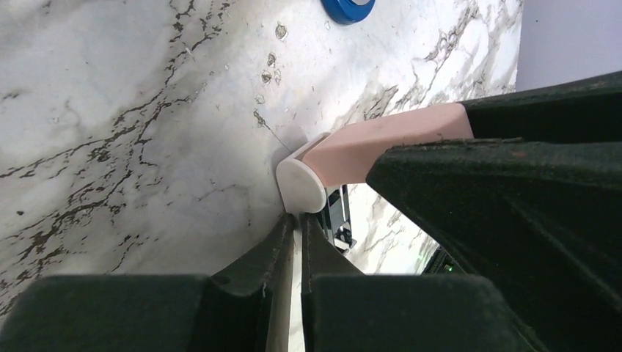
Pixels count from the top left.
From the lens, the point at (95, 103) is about 0.09 m away.
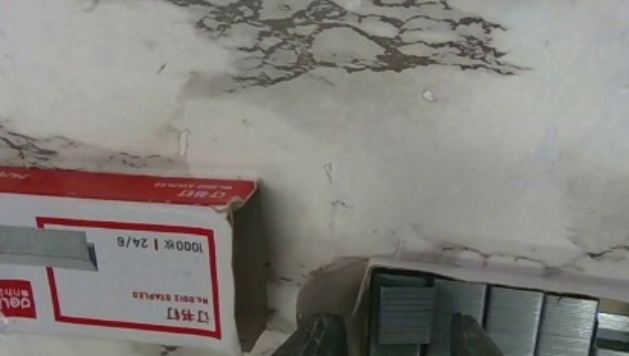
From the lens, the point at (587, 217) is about 0.14 m away.
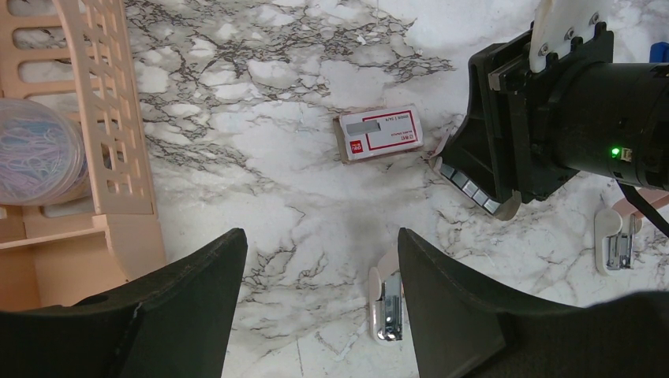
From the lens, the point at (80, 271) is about 0.24 m away.
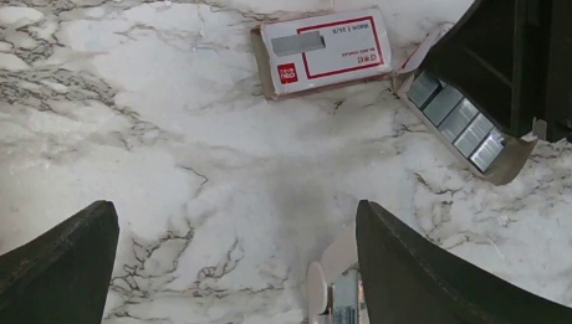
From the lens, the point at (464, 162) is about 0.31 m away.
